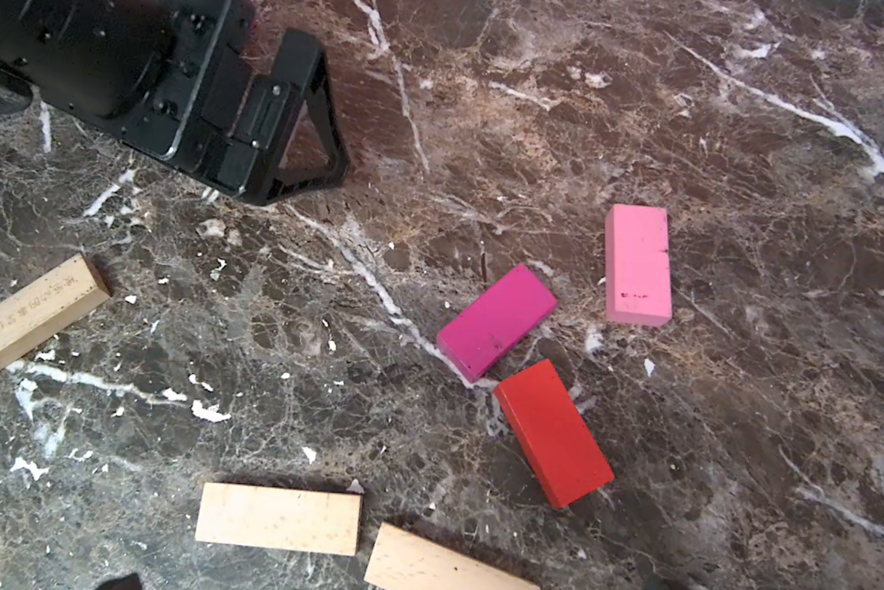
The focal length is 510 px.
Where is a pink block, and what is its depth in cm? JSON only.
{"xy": [500, 318], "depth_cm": 26.3}
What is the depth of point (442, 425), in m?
0.26
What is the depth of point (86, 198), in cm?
31.0
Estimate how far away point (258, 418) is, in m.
0.27
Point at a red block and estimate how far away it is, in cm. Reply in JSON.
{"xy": [560, 447], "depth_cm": 24.2}
